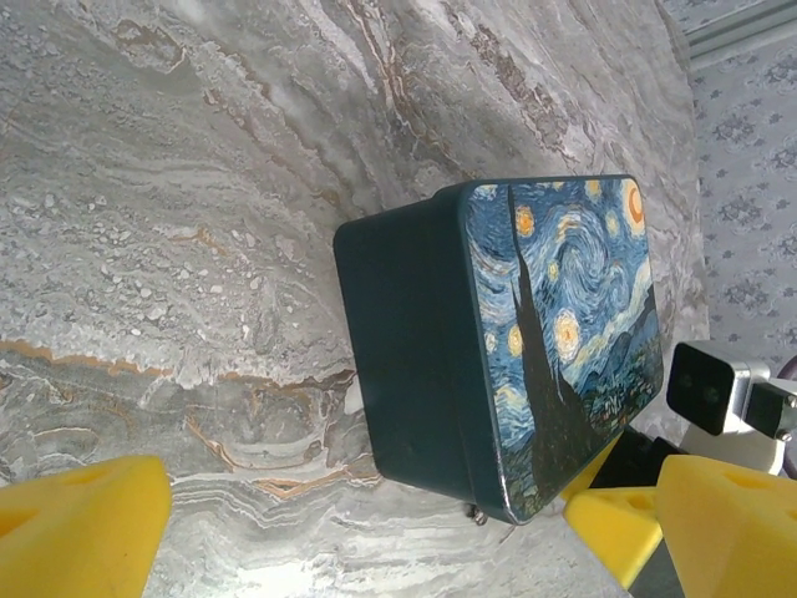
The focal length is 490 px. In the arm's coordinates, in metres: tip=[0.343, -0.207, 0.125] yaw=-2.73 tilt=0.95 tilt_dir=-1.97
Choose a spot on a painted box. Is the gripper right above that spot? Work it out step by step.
Painted box: at (499, 299)
Where the gripper would land: (189, 432)
Error right in the image ≈ 0.079 m
Error up in the image ≈ 0.047 m
Image right, in the arm's axes = (cos(yaw), sin(yaw)) = (cos(-2.73), sin(-2.73)) = (-0.916, -0.400)
Image up, in the arm's axes = (-sin(yaw), cos(yaw)) = (0.400, -0.916)
Move = error right × image right + error up × image up = 0.079 × (-0.916, -0.400) + 0.047 × (0.400, -0.916) = (-0.054, -0.075) m
Target = tip + move = (0.343, -0.207) + (-0.054, -0.075) = (0.289, -0.282) m
Length of the move = √((-0.054)² + (-0.075)²) = 0.092 m
Lined up (within 0.02 m)? 0.092 ≥ 0.02, so no
